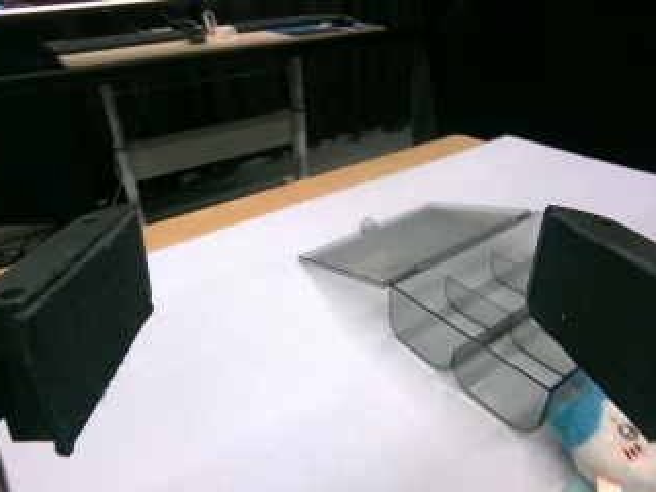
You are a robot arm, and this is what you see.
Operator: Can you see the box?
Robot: Yes
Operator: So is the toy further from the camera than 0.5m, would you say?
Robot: No
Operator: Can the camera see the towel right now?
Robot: No
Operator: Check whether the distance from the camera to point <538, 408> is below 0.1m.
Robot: No
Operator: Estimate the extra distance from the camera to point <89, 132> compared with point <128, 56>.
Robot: 0.653m
